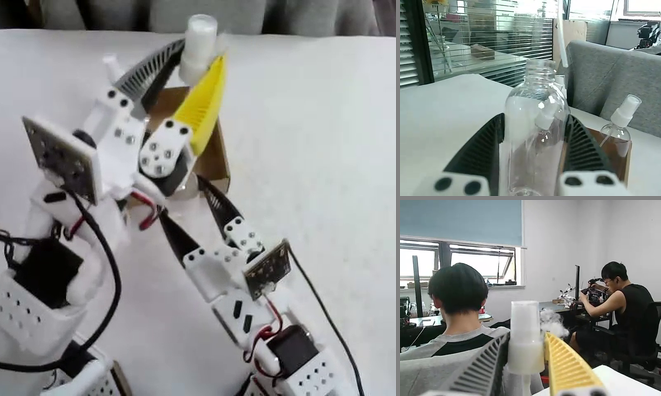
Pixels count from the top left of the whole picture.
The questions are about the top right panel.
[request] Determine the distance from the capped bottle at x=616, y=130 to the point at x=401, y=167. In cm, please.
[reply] 35.2cm
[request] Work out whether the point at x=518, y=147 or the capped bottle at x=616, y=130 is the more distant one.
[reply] the capped bottle at x=616, y=130
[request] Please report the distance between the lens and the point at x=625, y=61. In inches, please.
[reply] 16.4in
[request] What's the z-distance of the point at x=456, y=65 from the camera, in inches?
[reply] 35.7in
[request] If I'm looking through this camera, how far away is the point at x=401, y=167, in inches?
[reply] 12.2in
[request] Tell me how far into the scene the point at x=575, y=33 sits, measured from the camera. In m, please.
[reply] 1.287m
